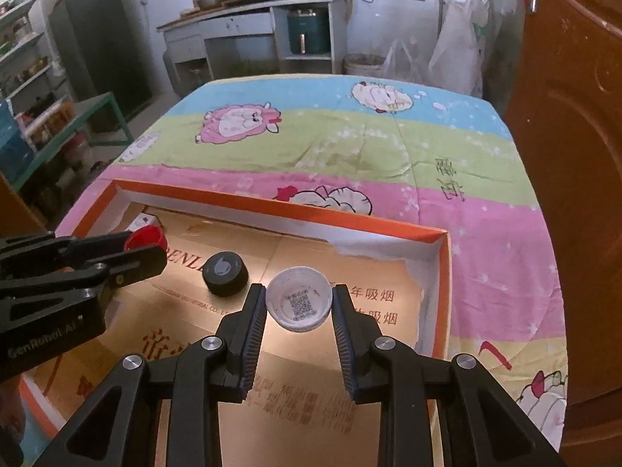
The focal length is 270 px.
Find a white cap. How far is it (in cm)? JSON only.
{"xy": [300, 294], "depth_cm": 12.1}
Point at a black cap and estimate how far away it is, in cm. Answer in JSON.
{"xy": [224, 272], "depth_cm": 16.6}
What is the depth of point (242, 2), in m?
1.12
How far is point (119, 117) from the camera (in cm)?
121.4
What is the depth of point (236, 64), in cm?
168.7
